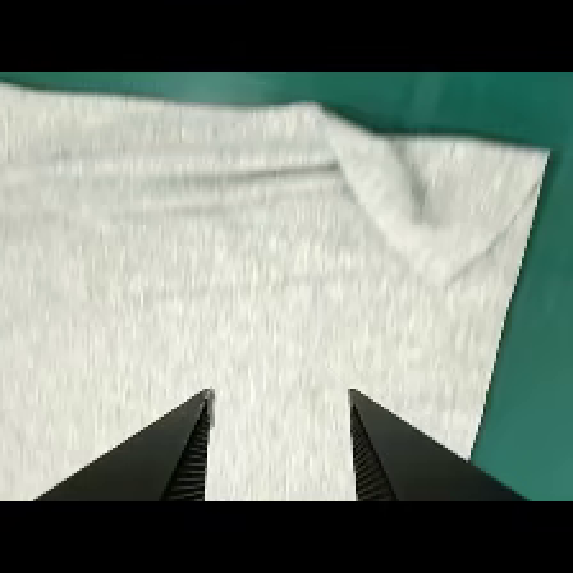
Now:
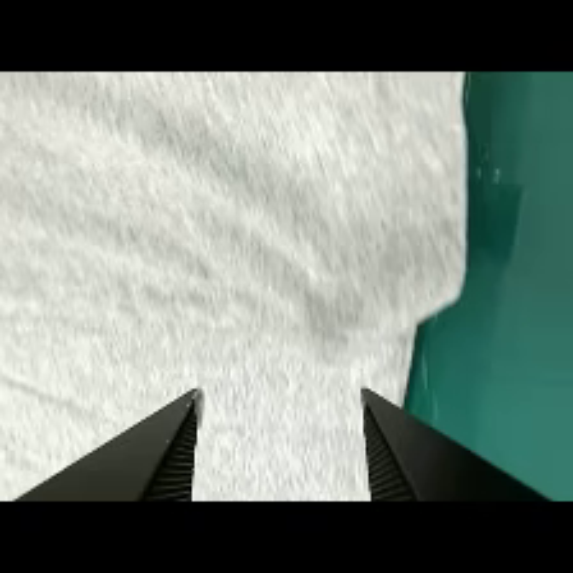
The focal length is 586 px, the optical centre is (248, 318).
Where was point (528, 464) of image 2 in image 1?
out of view
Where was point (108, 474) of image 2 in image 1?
on the gripper
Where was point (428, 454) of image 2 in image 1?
on the gripper
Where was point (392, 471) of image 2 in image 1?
on the gripper
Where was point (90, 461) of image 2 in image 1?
on the gripper
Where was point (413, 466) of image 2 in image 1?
on the gripper
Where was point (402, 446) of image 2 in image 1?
on the gripper
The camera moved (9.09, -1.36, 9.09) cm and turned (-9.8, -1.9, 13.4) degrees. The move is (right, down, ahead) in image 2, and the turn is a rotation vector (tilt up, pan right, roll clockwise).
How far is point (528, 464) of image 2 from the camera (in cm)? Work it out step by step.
Same point in image 1: out of view, so can't triangulate
Depth by eye ≈ 24.7 cm
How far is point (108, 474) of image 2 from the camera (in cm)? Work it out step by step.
Same point in image 1: it moves with the camera, so can't triangulate
Depth by eye ≈ 11.4 cm
